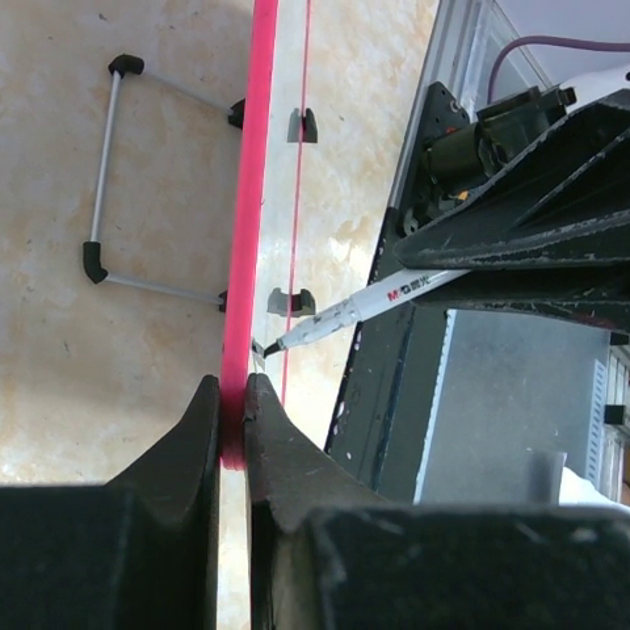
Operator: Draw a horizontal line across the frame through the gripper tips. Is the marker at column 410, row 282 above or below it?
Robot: above
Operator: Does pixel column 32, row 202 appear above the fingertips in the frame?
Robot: yes
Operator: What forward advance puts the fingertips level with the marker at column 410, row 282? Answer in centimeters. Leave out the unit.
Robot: 4.8
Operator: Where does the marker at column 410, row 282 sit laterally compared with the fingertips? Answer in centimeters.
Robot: right by 5.8
